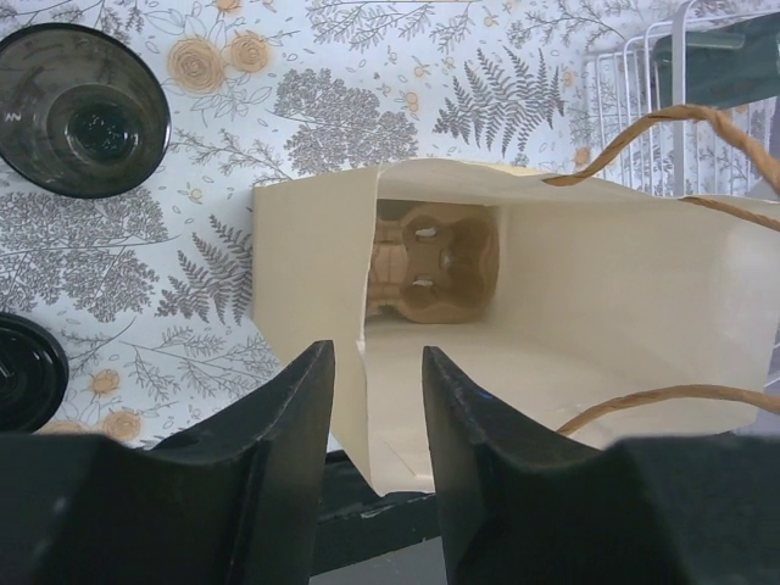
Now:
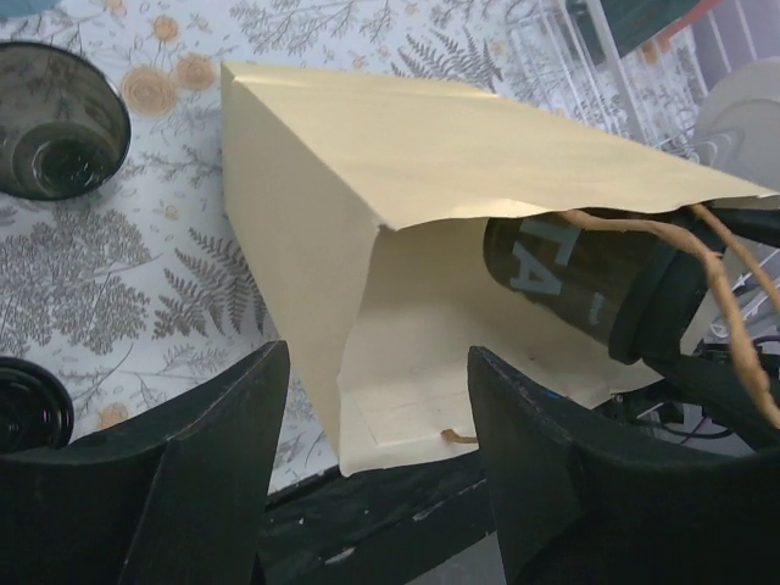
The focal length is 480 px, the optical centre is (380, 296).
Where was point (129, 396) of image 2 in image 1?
[123, 365]
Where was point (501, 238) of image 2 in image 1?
moved
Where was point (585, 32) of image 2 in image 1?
[663, 82]
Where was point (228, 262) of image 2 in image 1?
[242, 255]
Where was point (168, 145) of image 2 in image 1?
[206, 126]
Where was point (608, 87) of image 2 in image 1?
[669, 140]
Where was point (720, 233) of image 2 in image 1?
moved
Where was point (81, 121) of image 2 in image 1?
[120, 89]
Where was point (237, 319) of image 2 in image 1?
[239, 311]
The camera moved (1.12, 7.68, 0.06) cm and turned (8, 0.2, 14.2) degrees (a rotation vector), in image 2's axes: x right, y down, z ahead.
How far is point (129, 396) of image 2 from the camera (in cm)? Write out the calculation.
In image 1: (123, 365)
Lens distortion: small
Corrected for the turn = (123, 365) rotated by (-8, -0.2, -14.2) degrees = (145, 500)
Parallax in y = 500 - 396 = 104 px
Pixels from centre = 500 - 296 = 204 px
Depth = (focal length · move down - pixels from centre · move ahead) / parallax = (480 · 7.68 - 204 · 0.06) / 104 = (3686.4 - 12.24) / 104 = 3674.16 / 104 = 35.3 cm
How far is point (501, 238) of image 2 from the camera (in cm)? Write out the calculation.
In image 1: it moved, so can't triangulate
Estimated depth ≈ 26.0 cm
